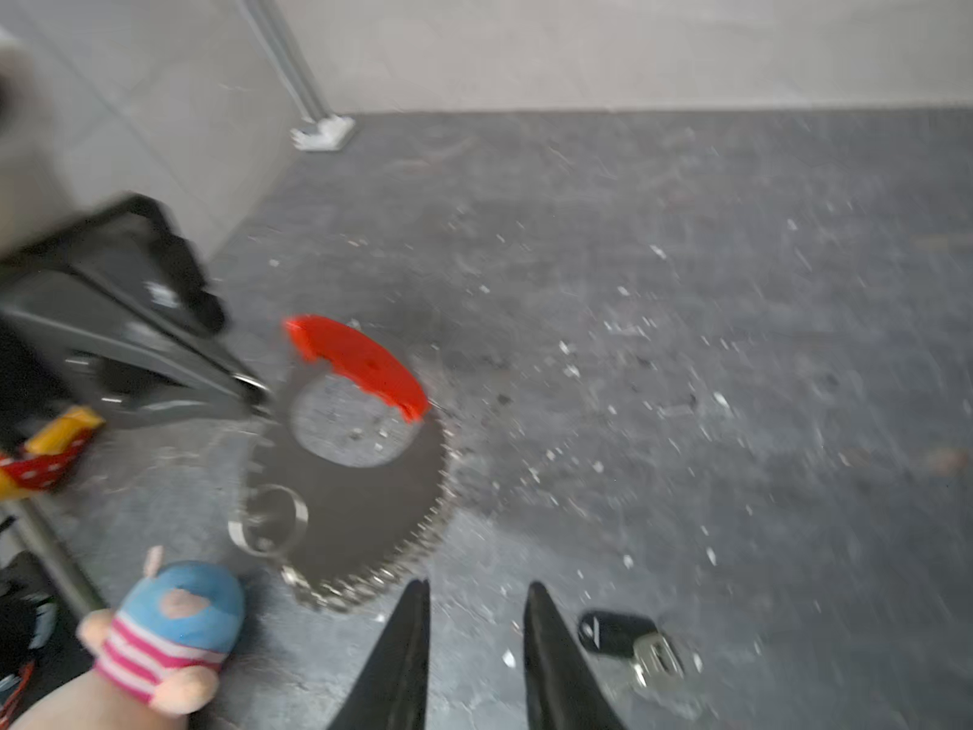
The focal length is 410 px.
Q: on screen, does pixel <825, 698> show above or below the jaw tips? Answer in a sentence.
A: Pixel <825, 698> appears below the jaw tips in the photo.
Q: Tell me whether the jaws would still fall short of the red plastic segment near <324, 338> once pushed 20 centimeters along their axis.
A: No.
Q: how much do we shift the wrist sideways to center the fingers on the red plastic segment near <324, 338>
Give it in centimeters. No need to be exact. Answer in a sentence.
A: The lateral move that lines the hand up with the red plastic segment near <324, 338> is 6 centimeters to the left.
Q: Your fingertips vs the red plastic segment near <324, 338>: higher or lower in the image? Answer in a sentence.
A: In the image, the fingertips appear lower than the red plastic segment near <324, 338>.
